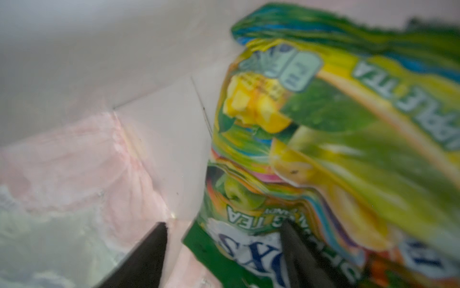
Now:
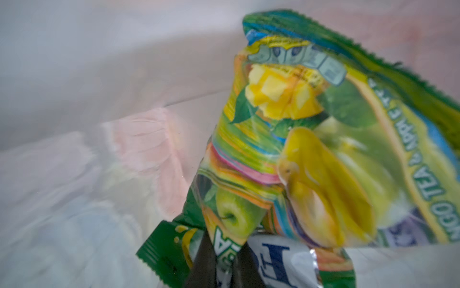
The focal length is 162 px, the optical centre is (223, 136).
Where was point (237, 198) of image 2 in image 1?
moved
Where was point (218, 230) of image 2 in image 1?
moved
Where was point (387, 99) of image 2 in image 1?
moved
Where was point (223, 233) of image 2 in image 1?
moved
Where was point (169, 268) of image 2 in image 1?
moved
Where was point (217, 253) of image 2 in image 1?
moved
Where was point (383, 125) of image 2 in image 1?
moved
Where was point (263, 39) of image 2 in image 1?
moved
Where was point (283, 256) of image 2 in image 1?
out of view
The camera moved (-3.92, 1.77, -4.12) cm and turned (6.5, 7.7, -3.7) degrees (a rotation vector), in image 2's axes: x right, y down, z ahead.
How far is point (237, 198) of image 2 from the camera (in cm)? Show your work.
In image 1: it moved, so can't triangulate
Depth ≈ 6.8 cm
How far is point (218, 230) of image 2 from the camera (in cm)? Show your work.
In image 1: it moved, so can't triangulate
Depth ≈ 7.0 cm
